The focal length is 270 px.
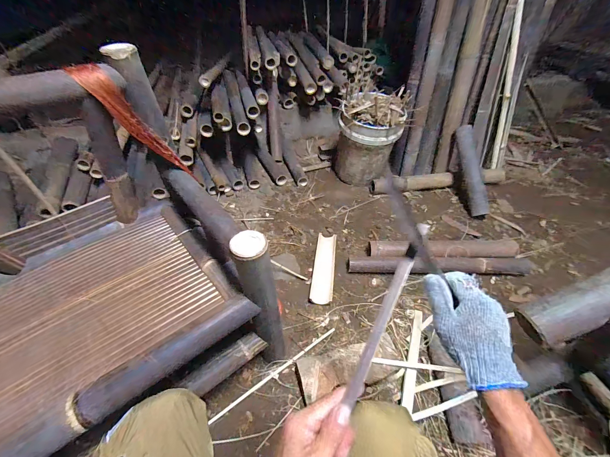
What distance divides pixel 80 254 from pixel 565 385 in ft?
4.31

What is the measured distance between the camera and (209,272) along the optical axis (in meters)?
0.64

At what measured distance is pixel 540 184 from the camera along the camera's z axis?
145.4 cm

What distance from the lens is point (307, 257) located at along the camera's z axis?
1.10 m

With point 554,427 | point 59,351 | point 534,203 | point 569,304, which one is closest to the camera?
point 569,304

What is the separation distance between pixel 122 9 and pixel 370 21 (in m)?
1.45

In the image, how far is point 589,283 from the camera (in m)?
0.43

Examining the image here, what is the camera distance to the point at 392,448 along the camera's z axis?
0.33 m

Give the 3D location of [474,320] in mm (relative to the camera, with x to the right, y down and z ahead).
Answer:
(202, 109, 319)

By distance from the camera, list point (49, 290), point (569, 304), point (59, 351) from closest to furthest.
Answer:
1. point (569, 304)
2. point (59, 351)
3. point (49, 290)

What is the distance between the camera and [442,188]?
140.9cm

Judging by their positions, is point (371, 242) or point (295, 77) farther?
point (295, 77)

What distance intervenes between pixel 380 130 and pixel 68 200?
1298 millimetres

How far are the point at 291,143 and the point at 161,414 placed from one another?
1518mm

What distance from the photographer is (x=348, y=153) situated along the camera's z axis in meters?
1.30

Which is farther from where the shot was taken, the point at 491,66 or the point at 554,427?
the point at 491,66

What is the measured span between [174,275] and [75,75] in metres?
0.46

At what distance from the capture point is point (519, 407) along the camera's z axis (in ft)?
0.95

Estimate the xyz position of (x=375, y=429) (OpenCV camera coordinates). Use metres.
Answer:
(0.091, 0.259, 0.344)

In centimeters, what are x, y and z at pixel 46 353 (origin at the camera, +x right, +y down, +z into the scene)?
(-48.4, 23.4, 50.3)

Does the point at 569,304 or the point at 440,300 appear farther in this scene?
the point at 569,304

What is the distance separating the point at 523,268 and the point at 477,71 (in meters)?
0.94

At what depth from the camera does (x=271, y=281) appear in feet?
1.90
